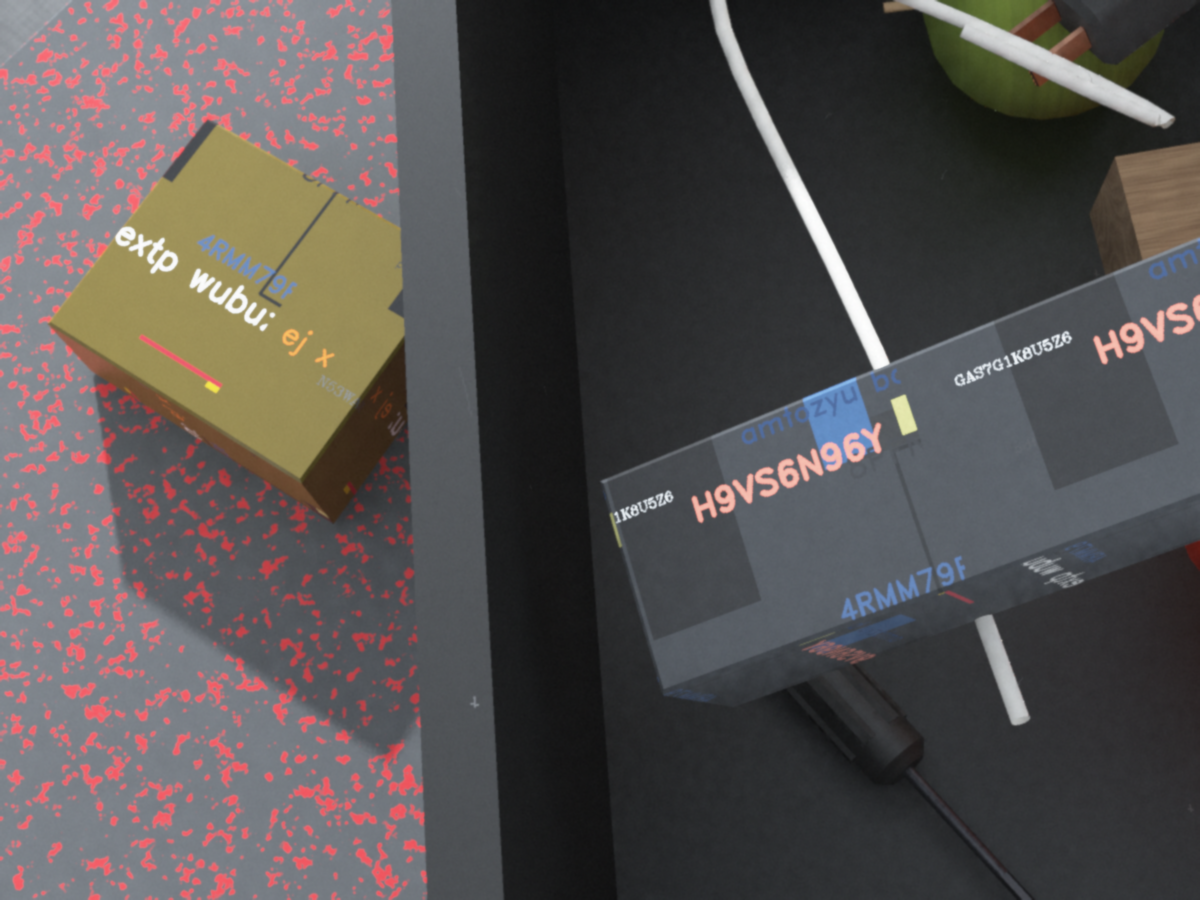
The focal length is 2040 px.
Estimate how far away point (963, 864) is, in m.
0.482
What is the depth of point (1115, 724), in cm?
48.9
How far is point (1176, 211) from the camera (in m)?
0.457
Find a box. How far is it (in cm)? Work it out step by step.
Position in the image: (254, 318)
Edges: (189, 432), (339, 194)
Apparent size = √((339 - 189)² + (432 - 194)²) = 281 px
Actual size ≈ 7.4 cm
Depth = focal length · actual size / apparent size = 2040 · 7.4 / 281 = 53.7 cm
